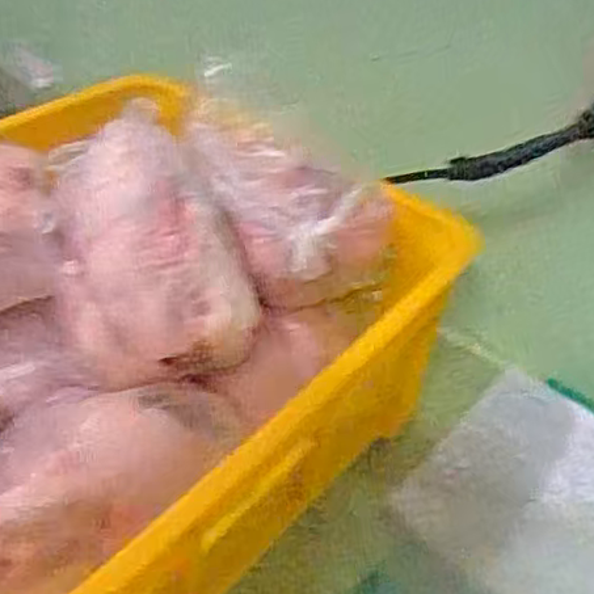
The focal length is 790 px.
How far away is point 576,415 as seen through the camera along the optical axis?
0.640 meters

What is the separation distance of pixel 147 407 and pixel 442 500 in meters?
0.239

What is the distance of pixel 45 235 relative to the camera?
0.455 metres

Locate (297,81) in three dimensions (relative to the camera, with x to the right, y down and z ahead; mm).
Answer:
(0, -166, 610)

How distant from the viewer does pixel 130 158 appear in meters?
0.487

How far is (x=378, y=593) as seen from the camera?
511mm

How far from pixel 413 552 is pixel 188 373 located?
7.95 inches

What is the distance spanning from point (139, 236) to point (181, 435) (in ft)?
0.400

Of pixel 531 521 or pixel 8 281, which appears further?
pixel 531 521

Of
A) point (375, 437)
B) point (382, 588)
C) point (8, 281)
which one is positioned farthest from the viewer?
point (375, 437)

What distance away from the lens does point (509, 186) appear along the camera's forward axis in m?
0.645

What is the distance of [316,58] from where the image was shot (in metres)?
0.581

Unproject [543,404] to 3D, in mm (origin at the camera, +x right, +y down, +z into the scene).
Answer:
(199, 87, 638)

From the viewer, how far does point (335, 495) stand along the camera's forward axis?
1.781 ft

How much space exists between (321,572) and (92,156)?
306mm

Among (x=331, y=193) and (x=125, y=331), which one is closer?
(x=125, y=331)

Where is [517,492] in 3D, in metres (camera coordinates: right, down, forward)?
(0.161, 0.143, 0.576)

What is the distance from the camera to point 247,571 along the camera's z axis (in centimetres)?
49.2

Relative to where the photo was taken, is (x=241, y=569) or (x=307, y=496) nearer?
(x=241, y=569)

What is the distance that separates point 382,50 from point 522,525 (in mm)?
350

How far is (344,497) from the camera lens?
544 mm

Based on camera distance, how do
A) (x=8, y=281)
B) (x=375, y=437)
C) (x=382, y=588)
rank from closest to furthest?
(x=8, y=281) → (x=382, y=588) → (x=375, y=437)

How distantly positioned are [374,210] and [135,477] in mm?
246
